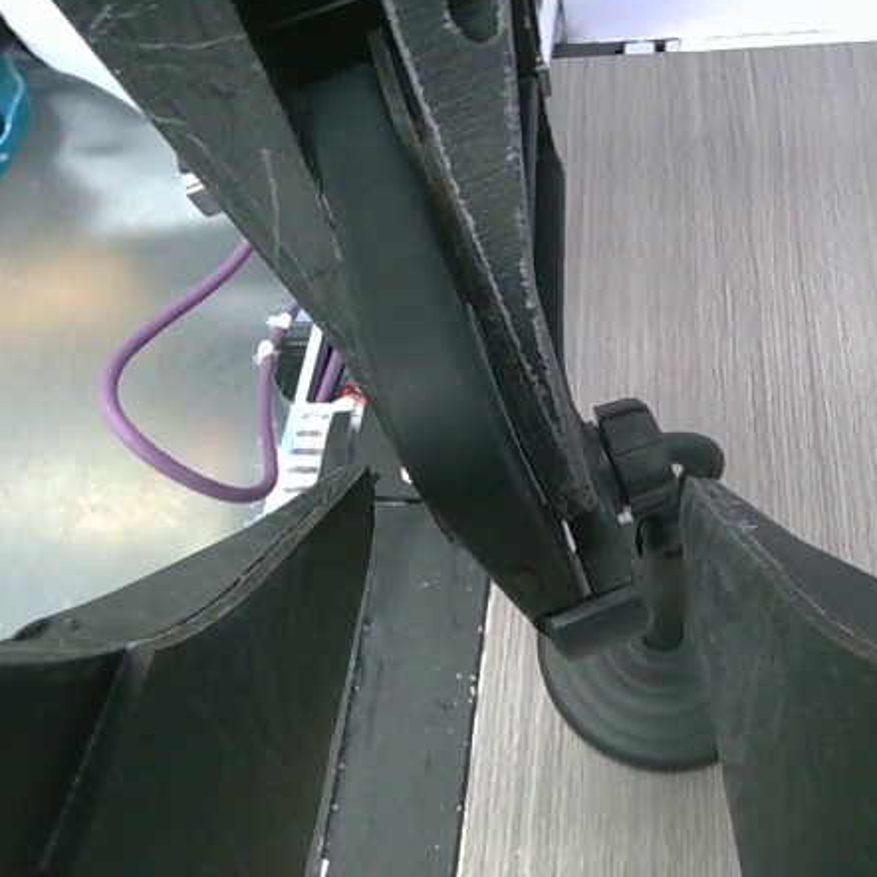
**Question:** The stand at x=641, y=707, relative to the gripper: left side or right side?
1) left
2) right
**Answer:** 2

**Question:** tcp to the stand at x=641, y=707 along the approach axis, how far
1) 3 cm
2) 7 cm
3) 1 cm
4) 2 cm
**Answer:** 1

**Question:** Quick one: is the phone at x=407, y=350 leftward of the tool tip?
1) No
2) Yes
**Answer:** 2

